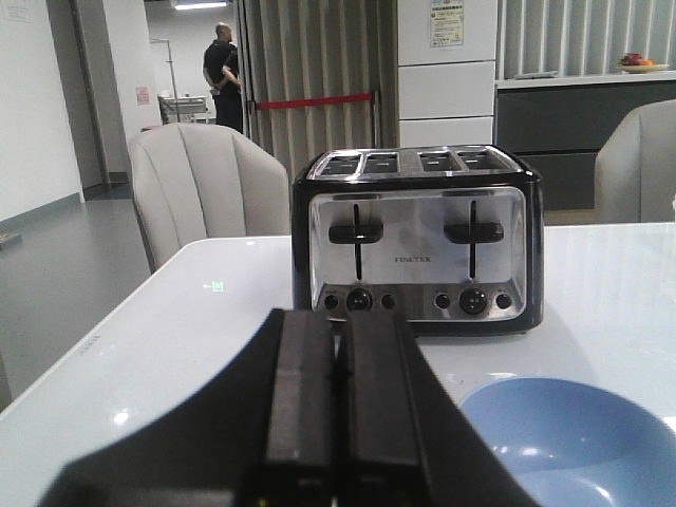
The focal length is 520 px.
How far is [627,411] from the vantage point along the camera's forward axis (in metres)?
0.34

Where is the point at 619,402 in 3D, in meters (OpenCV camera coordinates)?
(0.187, 0.115, 0.348)

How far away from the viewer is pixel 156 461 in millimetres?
64

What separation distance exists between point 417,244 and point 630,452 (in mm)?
250

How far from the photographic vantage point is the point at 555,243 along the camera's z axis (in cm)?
83.0

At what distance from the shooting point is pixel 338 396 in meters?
0.09

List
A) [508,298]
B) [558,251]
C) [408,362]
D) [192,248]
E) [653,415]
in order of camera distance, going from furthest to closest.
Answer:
[192,248], [558,251], [508,298], [653,415], [408,362]

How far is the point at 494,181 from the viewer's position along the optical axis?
50.0 centimetres

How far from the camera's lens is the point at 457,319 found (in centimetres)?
52.5

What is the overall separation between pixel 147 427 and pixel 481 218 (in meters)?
0.47

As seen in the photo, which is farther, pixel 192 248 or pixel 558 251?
pixel 192 248

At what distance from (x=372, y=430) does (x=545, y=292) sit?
63.5 cm

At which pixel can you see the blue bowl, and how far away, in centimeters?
(570, 444), 36.2 centimeters

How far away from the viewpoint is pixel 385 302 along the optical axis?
535 mm

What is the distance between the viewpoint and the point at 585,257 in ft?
2.52

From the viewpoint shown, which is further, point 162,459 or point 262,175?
point 262,175

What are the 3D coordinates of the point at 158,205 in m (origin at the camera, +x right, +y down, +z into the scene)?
(-0.493, -0.067, 1.425)

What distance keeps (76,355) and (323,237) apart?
29.4cm
